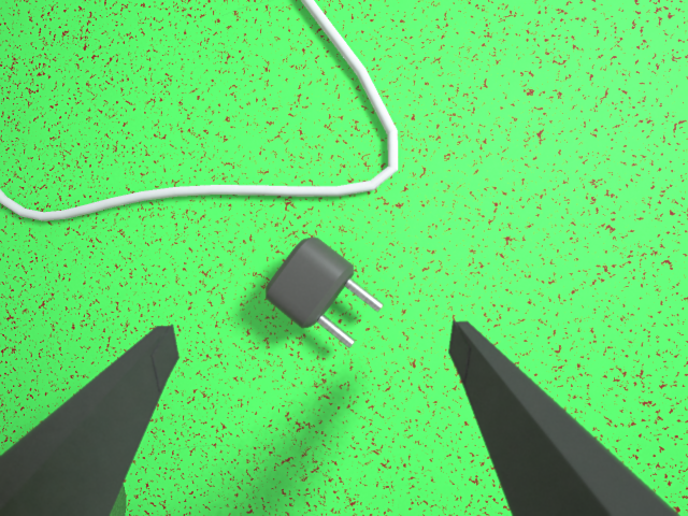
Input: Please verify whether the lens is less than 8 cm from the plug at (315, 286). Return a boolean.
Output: false
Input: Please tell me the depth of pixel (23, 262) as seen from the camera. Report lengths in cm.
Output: 20.2 cm
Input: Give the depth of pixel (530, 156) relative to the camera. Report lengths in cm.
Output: 15.8 cm
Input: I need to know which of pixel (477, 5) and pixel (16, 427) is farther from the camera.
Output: pixel (16, 427)
